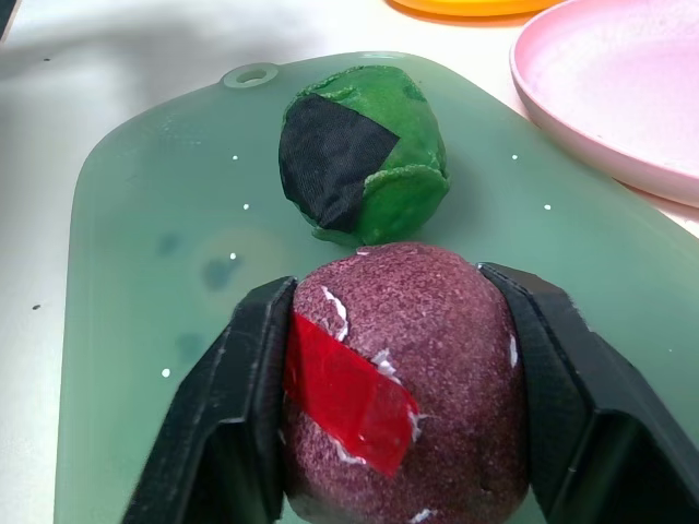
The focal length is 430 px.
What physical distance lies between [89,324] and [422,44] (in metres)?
0.253

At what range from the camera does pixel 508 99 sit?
22.3cm

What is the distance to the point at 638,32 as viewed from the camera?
24.3 centimetres

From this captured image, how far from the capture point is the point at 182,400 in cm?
6.4

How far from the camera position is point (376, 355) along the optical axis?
0.225 ft

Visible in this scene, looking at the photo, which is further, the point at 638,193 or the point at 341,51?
the point at 341,51

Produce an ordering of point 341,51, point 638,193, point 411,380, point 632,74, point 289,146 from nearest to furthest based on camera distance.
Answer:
point 411,380, point 289,146, point 638,193, point 632,74, point 341,51

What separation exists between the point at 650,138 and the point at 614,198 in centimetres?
4.5

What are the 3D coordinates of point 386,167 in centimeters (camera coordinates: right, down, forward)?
(1.2, -2.7, 12.4)

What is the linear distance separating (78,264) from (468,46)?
0.823 ft

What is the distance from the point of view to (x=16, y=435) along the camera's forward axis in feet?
0.425

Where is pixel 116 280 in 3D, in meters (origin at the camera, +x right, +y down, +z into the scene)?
(-0.088, 0.007, 0.166)

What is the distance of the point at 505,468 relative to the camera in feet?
0.223

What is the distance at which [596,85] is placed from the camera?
0.711 ft

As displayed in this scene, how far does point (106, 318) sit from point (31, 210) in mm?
96

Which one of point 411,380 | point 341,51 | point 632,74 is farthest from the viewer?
point 341,51

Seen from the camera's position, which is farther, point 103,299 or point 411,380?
point 103,299

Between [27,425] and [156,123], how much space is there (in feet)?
0.561

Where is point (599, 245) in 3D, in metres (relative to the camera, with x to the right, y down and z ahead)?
(0.088, -0.006, 0.148)

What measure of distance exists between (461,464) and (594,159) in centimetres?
15.0

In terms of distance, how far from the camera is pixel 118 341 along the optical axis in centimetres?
14.6

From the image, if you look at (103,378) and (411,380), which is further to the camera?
(103,378)

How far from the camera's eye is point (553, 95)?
0.701ft
